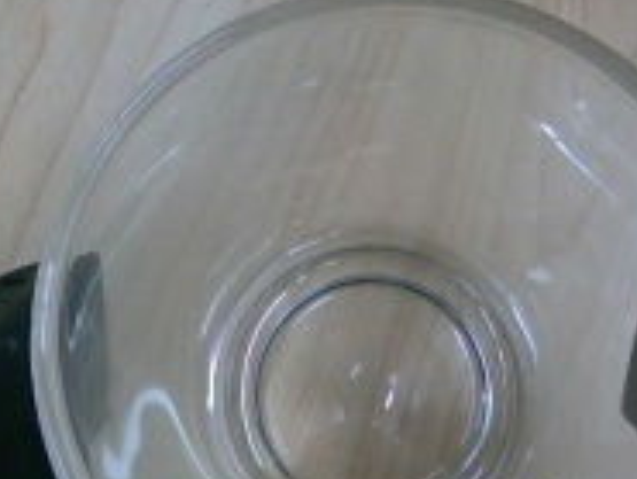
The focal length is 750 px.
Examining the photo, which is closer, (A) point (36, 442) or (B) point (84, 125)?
(A) point (36, 442)

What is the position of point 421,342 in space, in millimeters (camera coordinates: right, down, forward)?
(21, 22, 156)

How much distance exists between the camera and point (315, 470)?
0.148 m

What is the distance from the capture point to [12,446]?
77 mm

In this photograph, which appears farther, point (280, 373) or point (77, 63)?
point (77, 63)

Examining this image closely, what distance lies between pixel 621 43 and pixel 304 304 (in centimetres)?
9.4

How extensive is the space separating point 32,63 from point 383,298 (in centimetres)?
10.1

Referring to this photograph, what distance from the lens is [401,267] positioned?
161 mm

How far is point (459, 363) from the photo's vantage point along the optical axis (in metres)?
0.153

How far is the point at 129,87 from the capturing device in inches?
6.95

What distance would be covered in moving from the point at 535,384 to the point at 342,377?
1.51 inches

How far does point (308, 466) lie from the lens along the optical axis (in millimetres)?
148

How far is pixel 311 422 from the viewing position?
0.498ft

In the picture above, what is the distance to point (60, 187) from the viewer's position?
0.558ft

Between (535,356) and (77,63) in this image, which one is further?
(77,63)

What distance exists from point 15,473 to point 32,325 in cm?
1.6

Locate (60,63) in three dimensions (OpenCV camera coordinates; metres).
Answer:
(-0.062, -0.042, 0.179)

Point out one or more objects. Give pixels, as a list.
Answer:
- glass bowl (401,332)
